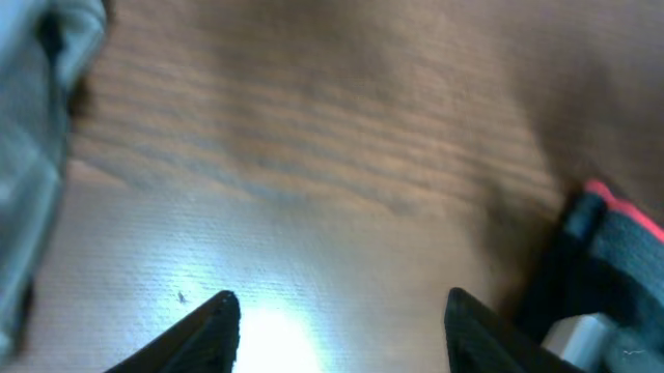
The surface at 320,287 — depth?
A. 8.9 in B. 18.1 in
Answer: A.
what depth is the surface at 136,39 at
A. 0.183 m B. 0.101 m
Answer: A.
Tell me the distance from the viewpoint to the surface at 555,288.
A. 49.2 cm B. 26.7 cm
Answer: B.
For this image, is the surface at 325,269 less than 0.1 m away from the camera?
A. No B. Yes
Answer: A.
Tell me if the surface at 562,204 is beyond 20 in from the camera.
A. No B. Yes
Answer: A.
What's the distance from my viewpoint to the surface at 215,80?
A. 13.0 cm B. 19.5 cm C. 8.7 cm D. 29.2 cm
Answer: B.
